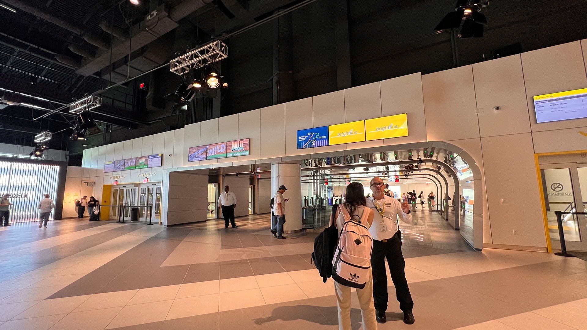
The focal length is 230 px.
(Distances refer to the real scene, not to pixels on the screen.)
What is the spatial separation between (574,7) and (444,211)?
28.7 ft

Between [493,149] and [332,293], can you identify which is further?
[493,149]

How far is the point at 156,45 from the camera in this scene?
9445 mm

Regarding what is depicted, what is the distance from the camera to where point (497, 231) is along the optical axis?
5.61m

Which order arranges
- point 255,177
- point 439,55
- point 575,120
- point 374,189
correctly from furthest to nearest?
point 255,177 → point 439,55 → point 575,120 → point 374,189

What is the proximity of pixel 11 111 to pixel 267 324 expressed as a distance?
22021 mm

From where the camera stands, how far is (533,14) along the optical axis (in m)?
6.33

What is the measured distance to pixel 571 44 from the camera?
5309 millimetres

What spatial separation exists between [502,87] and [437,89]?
1417 mm

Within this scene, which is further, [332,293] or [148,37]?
[148,37]

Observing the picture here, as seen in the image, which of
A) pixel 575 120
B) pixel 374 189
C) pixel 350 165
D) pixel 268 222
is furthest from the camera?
pixel 268 222

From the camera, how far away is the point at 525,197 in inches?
214

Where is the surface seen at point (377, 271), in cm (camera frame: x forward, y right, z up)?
(253, 93, -118)

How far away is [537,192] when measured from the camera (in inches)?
212

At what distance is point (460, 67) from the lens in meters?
6.27

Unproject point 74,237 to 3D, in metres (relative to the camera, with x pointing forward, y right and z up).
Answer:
(8.12, -7.79, -2.57)

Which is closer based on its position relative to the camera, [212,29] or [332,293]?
[332,293]

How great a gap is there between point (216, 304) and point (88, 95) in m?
11.3

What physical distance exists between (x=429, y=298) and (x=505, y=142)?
500 centimetres

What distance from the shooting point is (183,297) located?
10.4 ft

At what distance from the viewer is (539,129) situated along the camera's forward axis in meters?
5.42

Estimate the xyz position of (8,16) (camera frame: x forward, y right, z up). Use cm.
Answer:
(762, -950, 495)

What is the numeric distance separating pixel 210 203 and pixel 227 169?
4134 mm
